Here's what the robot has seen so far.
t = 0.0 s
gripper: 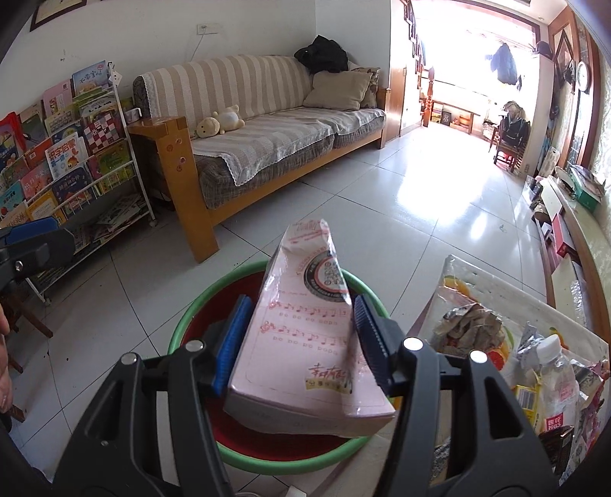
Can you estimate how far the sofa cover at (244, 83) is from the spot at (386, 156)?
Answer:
around 1.27 m
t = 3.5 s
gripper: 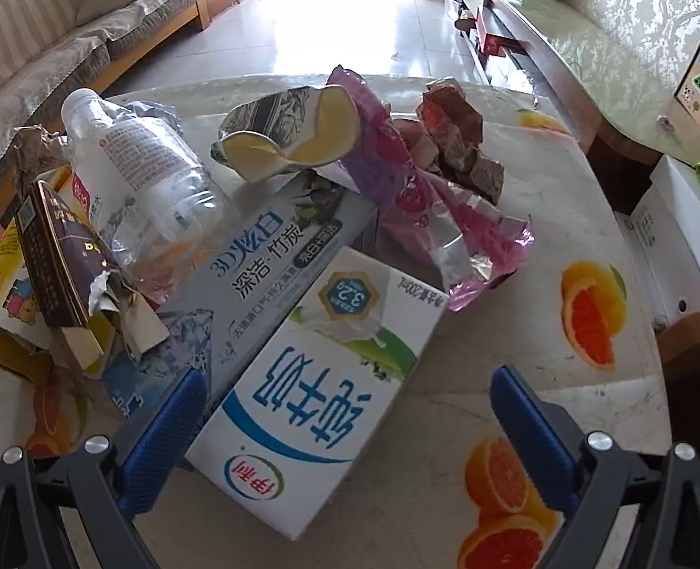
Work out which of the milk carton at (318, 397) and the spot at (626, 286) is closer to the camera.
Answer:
the milk carton at (318, 397)
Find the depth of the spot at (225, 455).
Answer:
around 0.10 m
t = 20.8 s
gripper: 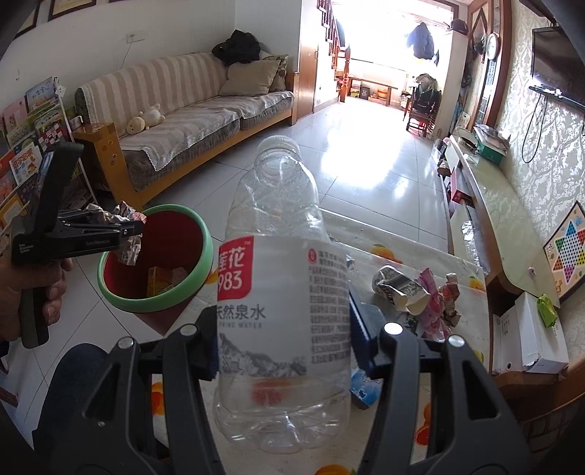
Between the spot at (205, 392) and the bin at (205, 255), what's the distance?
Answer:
around 0.21 m
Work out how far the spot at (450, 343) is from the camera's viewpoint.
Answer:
around 0.06 m
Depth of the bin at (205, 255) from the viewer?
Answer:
around 0.35 m
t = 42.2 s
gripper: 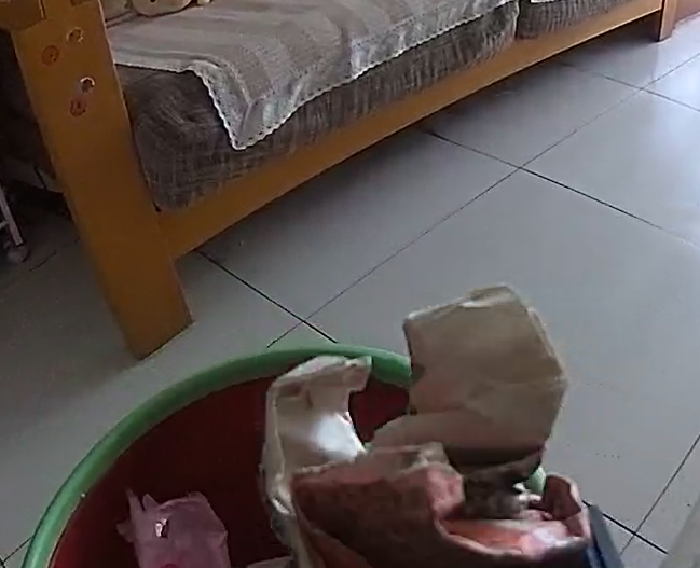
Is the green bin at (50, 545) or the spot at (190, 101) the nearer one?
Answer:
the green bin at (50, 545)
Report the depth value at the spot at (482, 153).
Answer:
around 1.35 m
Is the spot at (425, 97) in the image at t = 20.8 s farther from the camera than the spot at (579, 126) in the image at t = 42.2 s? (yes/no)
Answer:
yes
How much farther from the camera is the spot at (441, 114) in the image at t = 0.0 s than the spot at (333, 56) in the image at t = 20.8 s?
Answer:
0.89 m
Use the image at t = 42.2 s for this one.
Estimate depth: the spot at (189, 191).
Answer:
around 0.91 m
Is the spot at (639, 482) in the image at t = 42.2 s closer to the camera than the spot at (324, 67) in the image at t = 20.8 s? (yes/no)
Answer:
yes
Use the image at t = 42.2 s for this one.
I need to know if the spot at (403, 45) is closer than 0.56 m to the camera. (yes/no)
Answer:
no
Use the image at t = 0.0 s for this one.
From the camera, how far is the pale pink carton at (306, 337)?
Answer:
around 0.10 m
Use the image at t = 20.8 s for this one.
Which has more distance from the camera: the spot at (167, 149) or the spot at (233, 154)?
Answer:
the spot at (233, 154)
